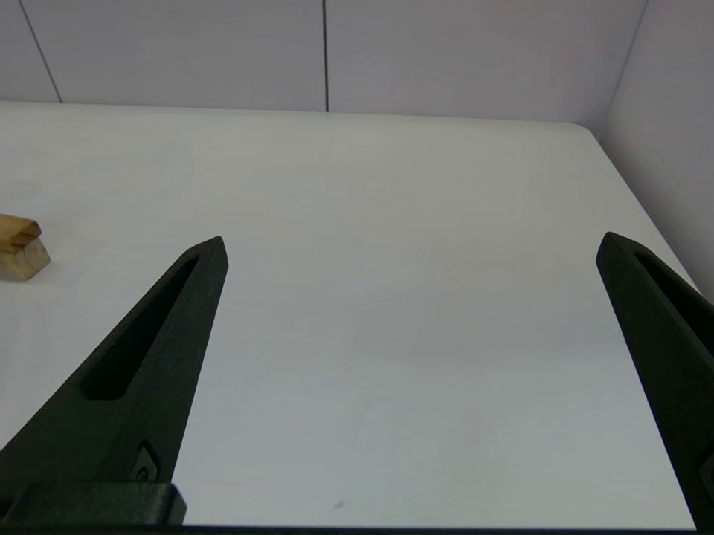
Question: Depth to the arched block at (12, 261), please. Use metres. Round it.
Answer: Roughly 0.36 m.

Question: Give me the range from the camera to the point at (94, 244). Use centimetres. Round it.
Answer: 42 cm.

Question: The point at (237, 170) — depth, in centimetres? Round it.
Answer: Around 53 cm.

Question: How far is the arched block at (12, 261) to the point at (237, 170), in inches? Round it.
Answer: The distance is about 9 in.

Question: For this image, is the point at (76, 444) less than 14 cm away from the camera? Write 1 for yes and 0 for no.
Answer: 1

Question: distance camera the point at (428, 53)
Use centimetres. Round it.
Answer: Approximately 60 cm.

